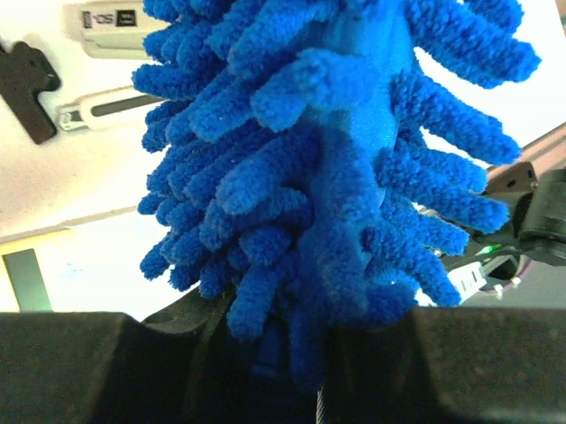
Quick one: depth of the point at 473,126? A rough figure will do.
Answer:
Depth: 6 cm.
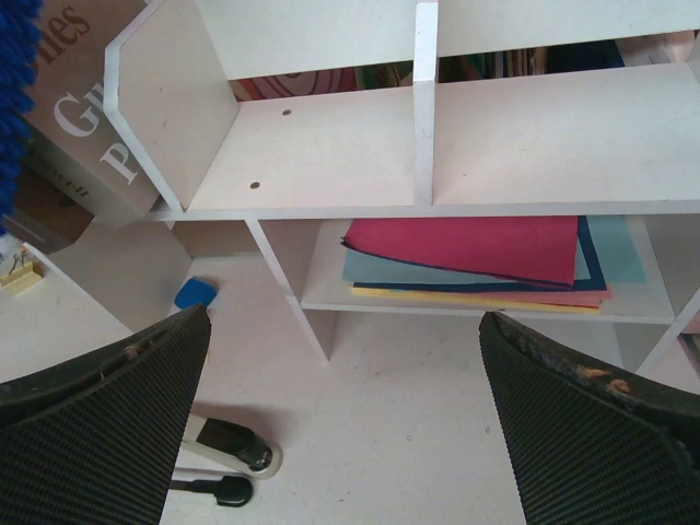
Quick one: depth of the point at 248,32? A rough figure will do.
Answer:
Depth: 35 cm.
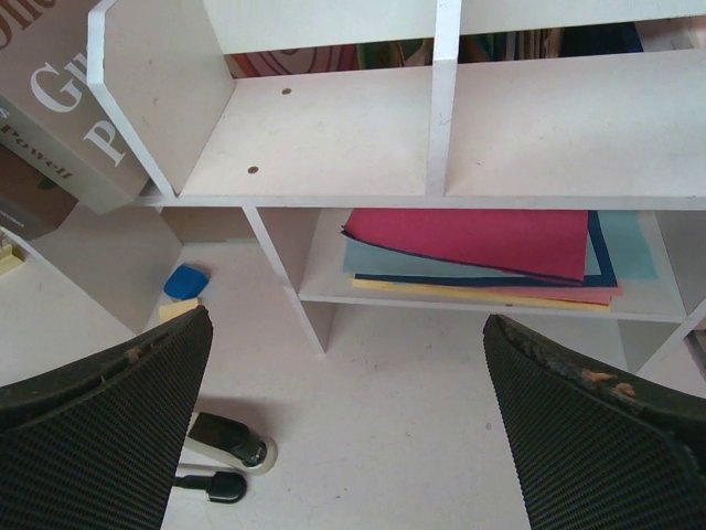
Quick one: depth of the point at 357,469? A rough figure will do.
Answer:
Depth: 42 cm.
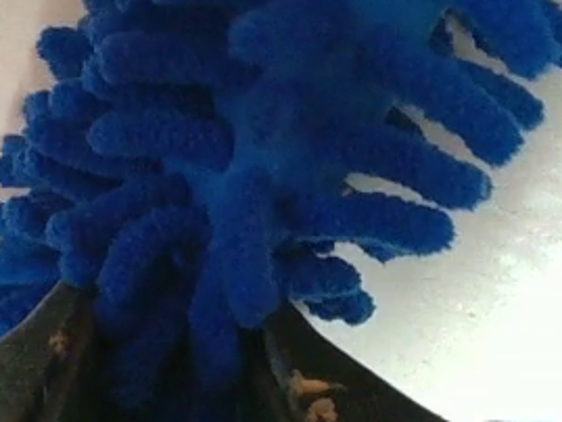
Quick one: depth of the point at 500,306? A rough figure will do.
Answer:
Depth: 17 cm.
